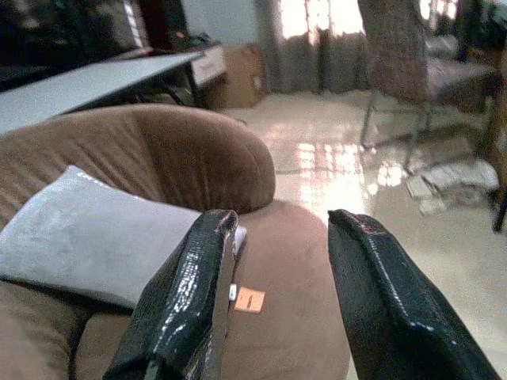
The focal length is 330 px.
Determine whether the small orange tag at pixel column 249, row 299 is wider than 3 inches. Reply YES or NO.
NO
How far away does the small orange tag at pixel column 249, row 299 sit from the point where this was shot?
23.1 inches
